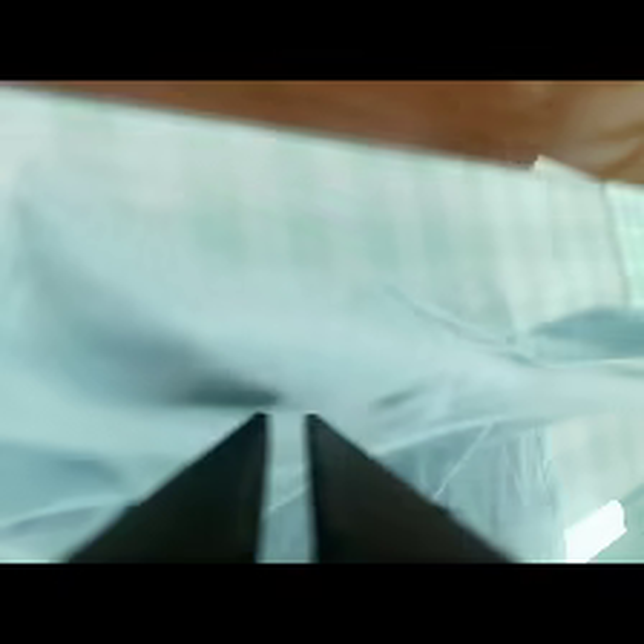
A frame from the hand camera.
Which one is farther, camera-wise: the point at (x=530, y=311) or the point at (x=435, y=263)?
point at (x=530, y=311)
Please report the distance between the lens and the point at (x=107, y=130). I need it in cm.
37.3
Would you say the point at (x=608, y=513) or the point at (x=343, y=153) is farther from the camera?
point at (x=608, y=513)
